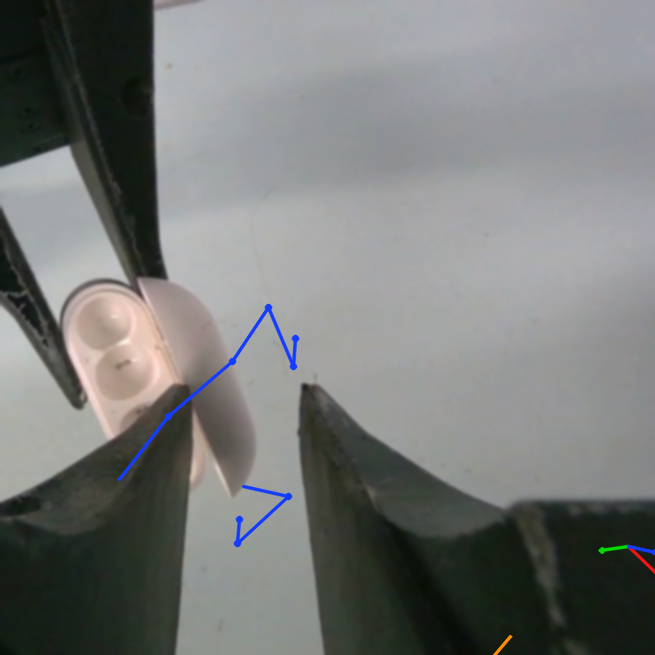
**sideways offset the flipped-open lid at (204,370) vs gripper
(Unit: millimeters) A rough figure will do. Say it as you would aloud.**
left ten millimetres

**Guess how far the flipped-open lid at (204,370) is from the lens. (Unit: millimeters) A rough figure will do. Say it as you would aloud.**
one hundred forty-four millimetres

